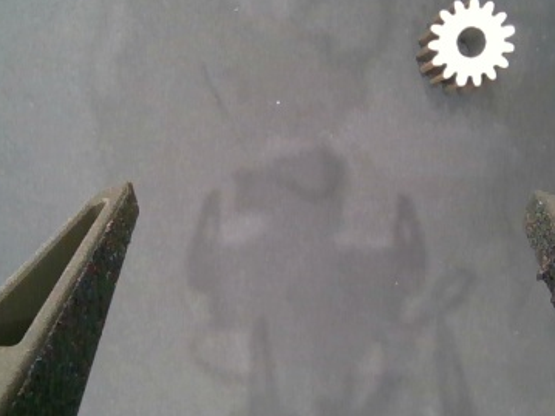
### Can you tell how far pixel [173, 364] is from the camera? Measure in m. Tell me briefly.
The depth is 0.298 meters.

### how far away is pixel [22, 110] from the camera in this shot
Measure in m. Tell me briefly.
Pixel [22, 110] sits about 0.281 meters away.

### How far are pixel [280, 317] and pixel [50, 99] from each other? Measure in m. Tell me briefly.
They're about 0.178 meters apart.

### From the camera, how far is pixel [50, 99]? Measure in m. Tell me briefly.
Close to 0.279 meters.

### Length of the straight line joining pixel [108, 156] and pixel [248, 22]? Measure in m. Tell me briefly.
Just about 0.107 meters.

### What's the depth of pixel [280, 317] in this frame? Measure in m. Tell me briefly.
About 0.293 meters from the camera.

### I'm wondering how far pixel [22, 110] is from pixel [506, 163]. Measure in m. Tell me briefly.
~0.271 meters

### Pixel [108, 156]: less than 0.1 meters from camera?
no

